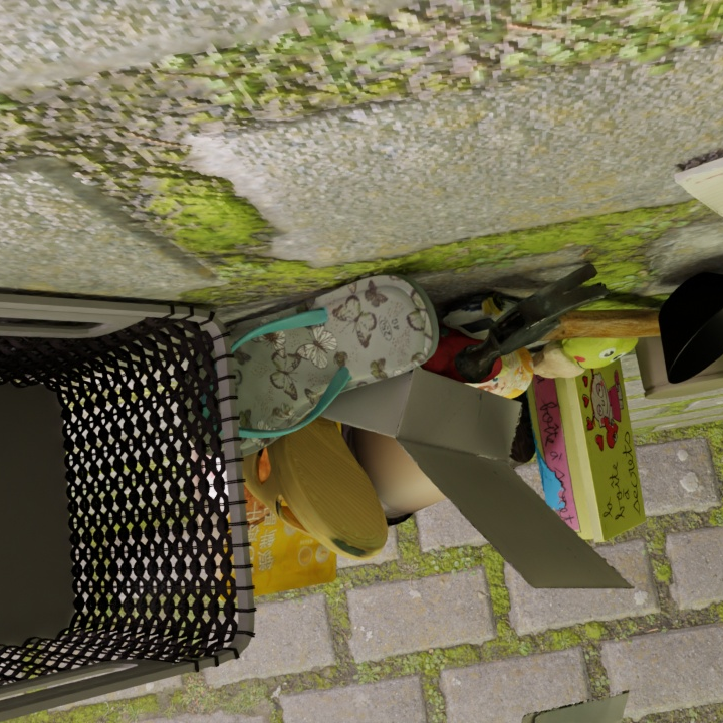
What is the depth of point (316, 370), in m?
0.665
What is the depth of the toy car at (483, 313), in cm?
79.5
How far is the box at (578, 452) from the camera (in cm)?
108.3
